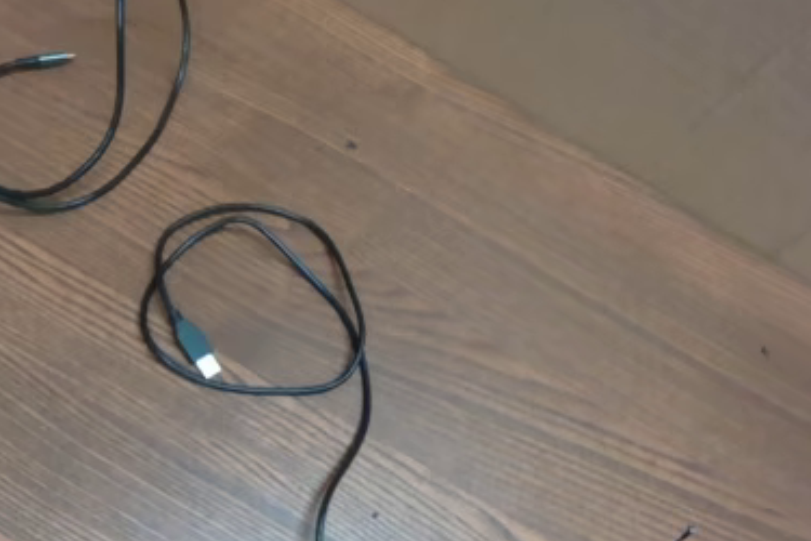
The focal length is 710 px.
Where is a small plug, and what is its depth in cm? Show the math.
Position in the image: (193, 345)
Opposite edges: (179, 314), (211, 378)
Size in the image = sqrt((211 - 179)^2 + (378 - 314)^2) = 72 px
Actual size ≈ 4.7 cm
Distance from the camera = focal length * actual size / size in the image = 710 * 4.7 / 72 = 46.3 cm
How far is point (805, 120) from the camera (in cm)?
56.3
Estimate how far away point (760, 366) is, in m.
0.601
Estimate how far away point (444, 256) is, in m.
0.555
